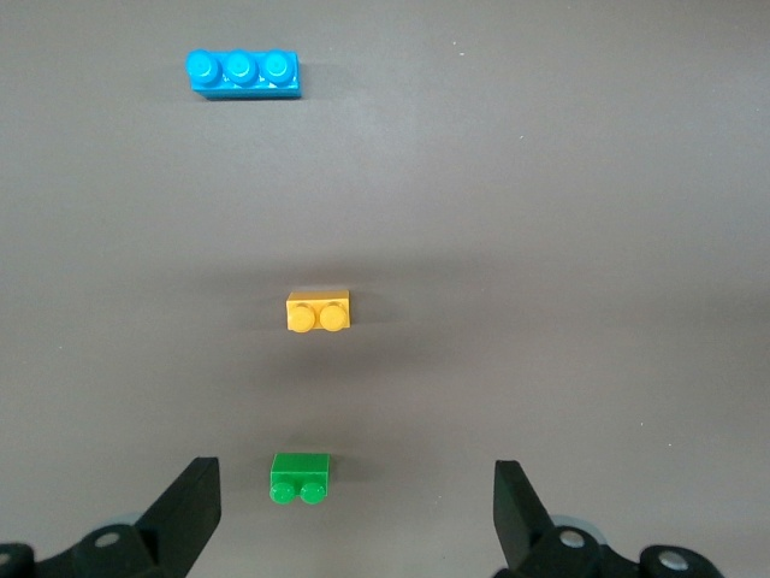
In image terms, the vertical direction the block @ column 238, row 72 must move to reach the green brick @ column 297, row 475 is down.
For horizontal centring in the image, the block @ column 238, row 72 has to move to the right.
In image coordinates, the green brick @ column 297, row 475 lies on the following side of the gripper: left.
